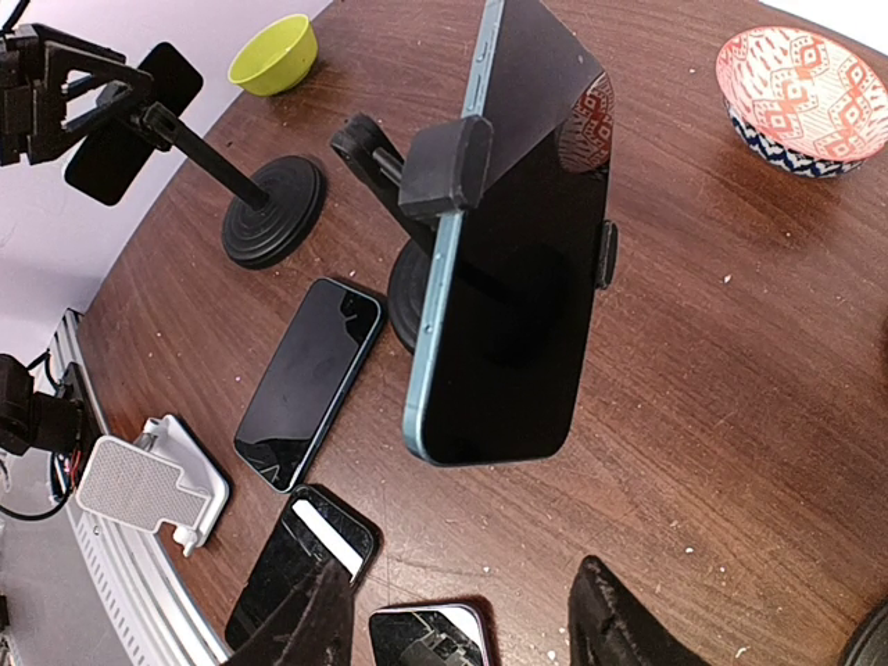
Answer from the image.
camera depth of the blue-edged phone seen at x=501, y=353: 0.13m
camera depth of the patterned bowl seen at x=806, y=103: 0.23m
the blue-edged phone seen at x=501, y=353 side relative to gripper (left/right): right
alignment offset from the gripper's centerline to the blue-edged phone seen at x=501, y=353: right by 0.01m, up by 0.03m
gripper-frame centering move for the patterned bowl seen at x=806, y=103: right by 0.24m, up by 0.14m
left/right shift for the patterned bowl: right by 0.24m
